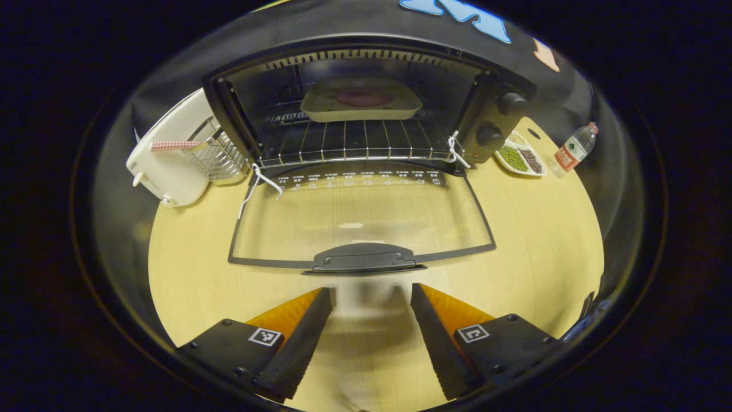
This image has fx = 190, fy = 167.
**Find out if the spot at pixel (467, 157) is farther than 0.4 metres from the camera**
no

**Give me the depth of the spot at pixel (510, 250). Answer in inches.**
It's roughly 7.3 inches from the lens.

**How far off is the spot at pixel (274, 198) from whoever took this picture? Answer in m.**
Around 0.223 metres.

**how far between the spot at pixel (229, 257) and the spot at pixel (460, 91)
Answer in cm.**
Close to 35.4 centimetres.

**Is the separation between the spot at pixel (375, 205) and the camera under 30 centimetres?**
yes

